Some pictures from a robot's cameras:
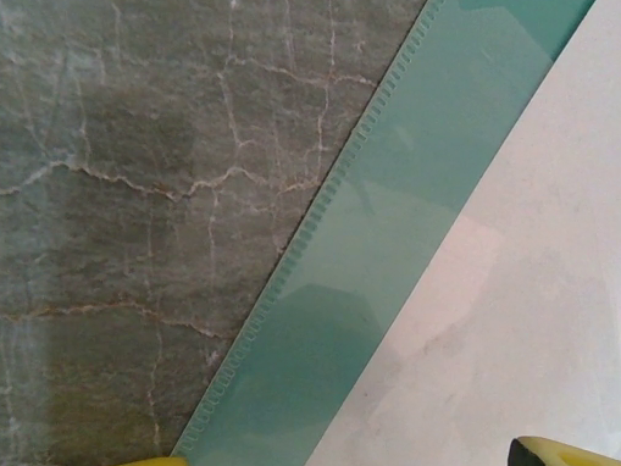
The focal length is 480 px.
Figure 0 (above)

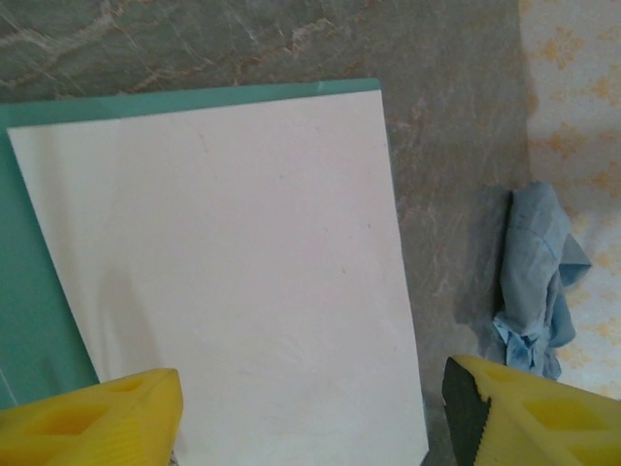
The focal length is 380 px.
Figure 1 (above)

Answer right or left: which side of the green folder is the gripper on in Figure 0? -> left
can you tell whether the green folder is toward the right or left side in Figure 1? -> left
